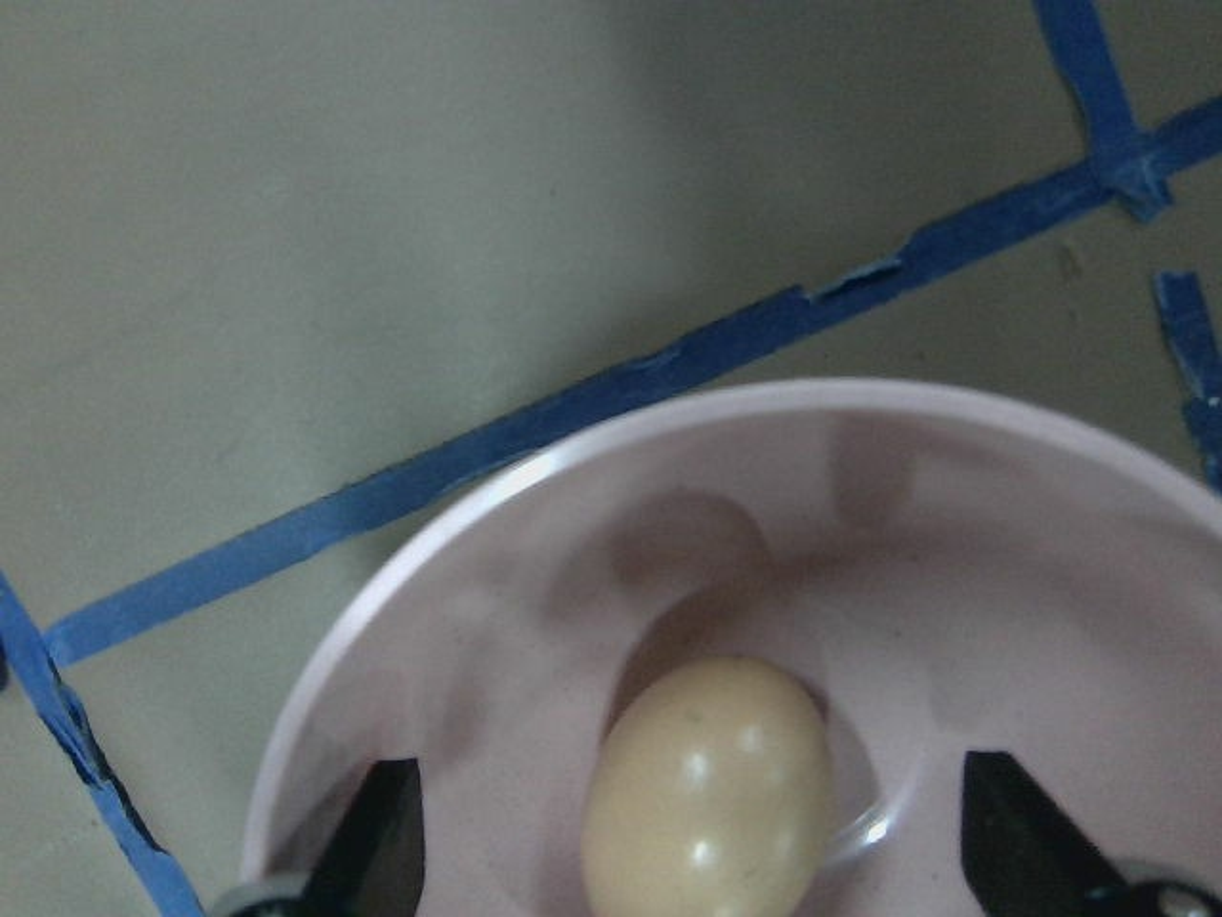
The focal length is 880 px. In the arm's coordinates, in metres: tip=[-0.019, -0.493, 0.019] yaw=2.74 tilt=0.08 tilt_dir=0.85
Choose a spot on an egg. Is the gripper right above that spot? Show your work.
Egg: pixel (707, 822)
Spot straight below the gripper: (684, 778)
Gap right in the image: about 0.003 m
Gap up in the image: about 0.001 m
Image right, in the arm's axes = (cos(yaw), sin(yaw)) = (cos(2.74), sin(2.74)) = (-0.920, 0.391)
Image up, in the arm's axes = (-sin(yaw), cos(yaw)) = (-0.391, -0.920)
Move = gap right * image right + gap up * image up = 0.003 * (-0.920, 0.391) + 0.001 * (-0.391, -0.920) = (-0.003, 0.000) m
Target = tip + move = (-0.019, -0.493) + (-0.003, 0.000) = (-0.022, -0.493) m
Length of the move = sqrt((-0.003)^2 + 0.000^2) = 0.003 m
Lined up (within 0.02 m)? 0.003 < 0.02, so yes
